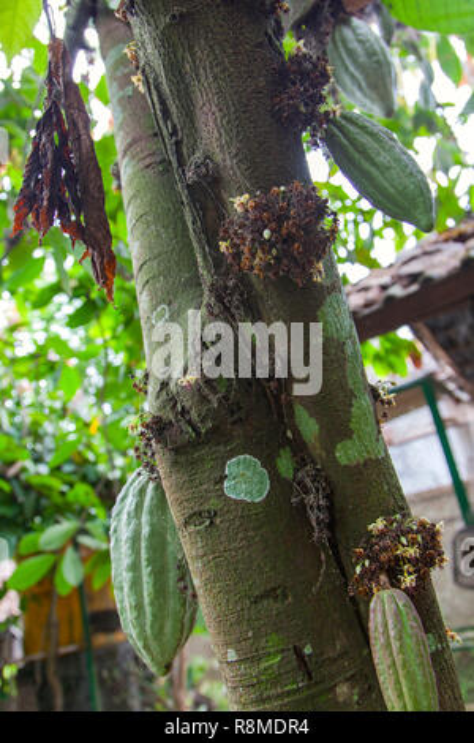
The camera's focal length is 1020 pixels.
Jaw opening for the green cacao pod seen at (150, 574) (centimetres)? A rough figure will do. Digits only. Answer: 7
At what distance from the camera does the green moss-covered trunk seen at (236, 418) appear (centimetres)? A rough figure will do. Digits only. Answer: 87
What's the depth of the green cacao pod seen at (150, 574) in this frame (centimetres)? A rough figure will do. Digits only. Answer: 99
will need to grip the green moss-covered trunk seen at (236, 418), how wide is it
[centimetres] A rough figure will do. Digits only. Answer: 18
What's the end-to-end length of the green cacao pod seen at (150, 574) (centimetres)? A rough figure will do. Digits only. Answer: 20
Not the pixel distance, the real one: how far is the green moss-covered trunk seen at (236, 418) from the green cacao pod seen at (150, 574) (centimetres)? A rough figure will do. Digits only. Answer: 21
